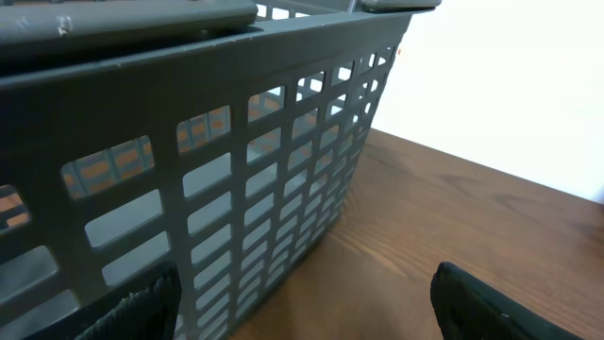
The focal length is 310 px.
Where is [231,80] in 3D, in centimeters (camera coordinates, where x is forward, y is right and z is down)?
(11.2, -2.6, -3.3)

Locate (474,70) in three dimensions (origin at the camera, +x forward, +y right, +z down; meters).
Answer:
(0.528, 0.296, -0.173)

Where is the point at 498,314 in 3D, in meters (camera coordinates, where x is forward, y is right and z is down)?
(0.064, 0.041, 0.030)

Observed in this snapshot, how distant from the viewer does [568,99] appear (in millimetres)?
479

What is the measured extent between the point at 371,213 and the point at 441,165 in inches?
8.41

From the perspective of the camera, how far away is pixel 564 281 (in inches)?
14.52

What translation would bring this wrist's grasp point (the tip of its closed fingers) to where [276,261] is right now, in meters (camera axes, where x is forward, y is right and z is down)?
(0.168, -0.023, 0.045)

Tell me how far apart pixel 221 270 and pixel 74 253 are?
0.095 m

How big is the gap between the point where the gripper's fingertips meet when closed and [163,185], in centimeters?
6.0

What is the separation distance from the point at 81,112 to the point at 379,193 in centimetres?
44.0

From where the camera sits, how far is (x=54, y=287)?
0.313ft

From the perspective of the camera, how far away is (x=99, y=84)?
76 mm

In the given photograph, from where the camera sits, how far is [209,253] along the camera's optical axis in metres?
0.163

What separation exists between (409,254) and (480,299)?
1.091 ft

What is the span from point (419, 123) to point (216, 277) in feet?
1.793

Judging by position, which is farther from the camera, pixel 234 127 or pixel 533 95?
pixel 533 95

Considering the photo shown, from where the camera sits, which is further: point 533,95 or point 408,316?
point 533,95

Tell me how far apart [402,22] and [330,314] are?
0.886 feet

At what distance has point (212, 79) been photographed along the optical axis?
104 mm

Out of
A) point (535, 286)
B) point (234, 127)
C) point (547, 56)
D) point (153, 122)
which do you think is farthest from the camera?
point (547, 56)

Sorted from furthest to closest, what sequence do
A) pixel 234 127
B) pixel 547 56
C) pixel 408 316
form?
pixel 547 56, pixel 408 316, pixel 234 127

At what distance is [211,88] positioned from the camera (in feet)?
0.348

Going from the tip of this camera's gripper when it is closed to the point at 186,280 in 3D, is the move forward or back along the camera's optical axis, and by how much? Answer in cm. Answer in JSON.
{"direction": "forward", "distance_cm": 5.8}

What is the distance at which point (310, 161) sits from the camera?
0.213 metres

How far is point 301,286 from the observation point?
0.330 metres

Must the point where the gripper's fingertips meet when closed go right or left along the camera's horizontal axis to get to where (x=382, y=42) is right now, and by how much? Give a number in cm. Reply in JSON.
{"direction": "right", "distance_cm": 5.5}

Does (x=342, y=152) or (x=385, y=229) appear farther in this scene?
(x=385, y=229)
